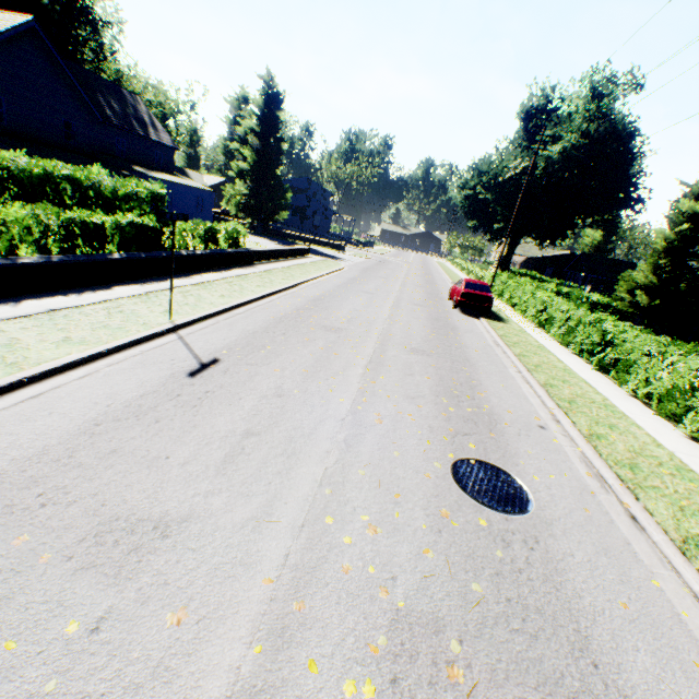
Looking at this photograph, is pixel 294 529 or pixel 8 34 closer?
pixel 294 529

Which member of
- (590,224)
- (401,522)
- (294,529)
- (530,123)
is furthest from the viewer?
(590,224)

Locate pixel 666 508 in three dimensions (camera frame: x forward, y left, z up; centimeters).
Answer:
(519, -471, -236)

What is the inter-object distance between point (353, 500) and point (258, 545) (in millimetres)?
1222

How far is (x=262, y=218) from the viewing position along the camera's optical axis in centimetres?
4069

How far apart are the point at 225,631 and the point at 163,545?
0.98m

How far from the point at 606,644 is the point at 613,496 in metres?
2.89

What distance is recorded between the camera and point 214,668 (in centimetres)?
240

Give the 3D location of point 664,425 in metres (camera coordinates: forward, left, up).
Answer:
(8.53, -7.69, -1.85)

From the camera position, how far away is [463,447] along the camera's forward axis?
580 cm

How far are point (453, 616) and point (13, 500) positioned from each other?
4158mm

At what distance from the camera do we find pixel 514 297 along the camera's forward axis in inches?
954

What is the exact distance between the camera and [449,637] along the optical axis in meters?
2.92

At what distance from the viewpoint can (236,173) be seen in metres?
56.0

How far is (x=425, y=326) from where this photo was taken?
13680 mm

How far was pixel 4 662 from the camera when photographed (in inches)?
87.0

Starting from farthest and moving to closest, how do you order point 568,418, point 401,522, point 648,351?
point 648,351 → point 568,418 → point 401,522

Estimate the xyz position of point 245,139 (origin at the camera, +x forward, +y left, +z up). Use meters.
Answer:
(52.97, 15.81, 31.86)

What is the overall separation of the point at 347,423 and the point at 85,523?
351 centimetres

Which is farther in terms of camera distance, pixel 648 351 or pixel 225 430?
pixel 648 351

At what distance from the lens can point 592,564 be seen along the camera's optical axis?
4.01m

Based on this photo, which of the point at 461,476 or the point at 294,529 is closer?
the point at 294,529

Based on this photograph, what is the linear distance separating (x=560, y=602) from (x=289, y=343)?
687 cm
